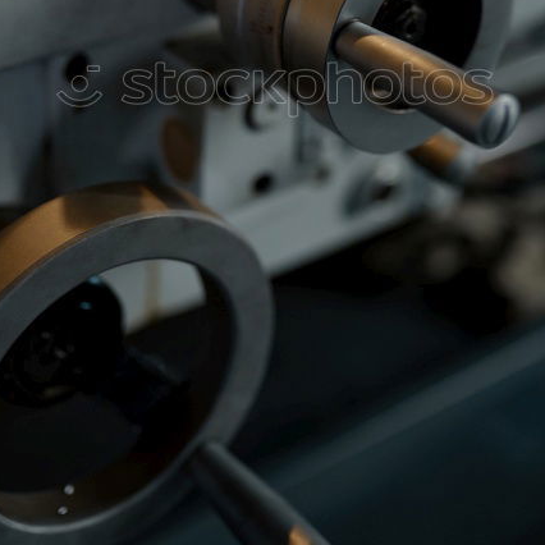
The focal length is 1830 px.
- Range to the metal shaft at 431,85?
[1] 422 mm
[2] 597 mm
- 2
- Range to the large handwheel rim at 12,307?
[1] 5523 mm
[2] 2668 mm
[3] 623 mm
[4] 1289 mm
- 3
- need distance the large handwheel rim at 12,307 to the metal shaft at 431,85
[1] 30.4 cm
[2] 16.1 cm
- 2
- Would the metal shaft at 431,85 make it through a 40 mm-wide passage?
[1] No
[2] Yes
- 2
